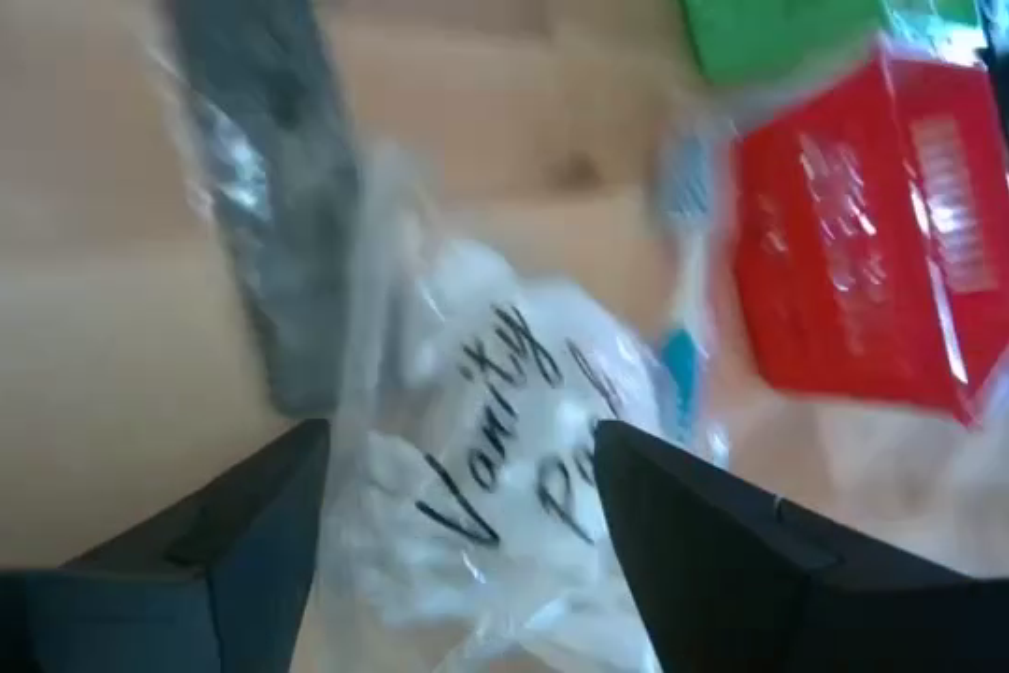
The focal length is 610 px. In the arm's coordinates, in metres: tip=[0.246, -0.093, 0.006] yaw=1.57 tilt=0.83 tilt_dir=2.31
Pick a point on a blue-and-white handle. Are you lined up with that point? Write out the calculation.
Blue-and-white handle: pixel (688, 285)
Spot straight below the gripper: (419, 447)
Gap right in the picture ≈ 0.113 m
Gap up in the picture ≈ 0.053 m
Picture right, in the arm's axes = (cos(yaw), sin(yaw)) = (cos(1.57), sin(1.57)) = (0.001, 1.000)
Picture up, in the arm's axes = (-sin(yaw), cos(yaw)) = (-1.000, 0.001)
Move = gap right * picture right + gap up * picture up = 0.113 * (0.001, 1.000) + 0.053 * (-1.000, 0.001) = (-0.053, 0.113) m
Goal = tip + move = (0.246, -0.093) + (-0.053, 0.113) = (0.193, 0.020) m
Length of the move = sqrt((-0.053)^2 + 0.113^2) = 0.125 m
Lined up (within 0.02 m)? 0.125 >= 0.02, so no
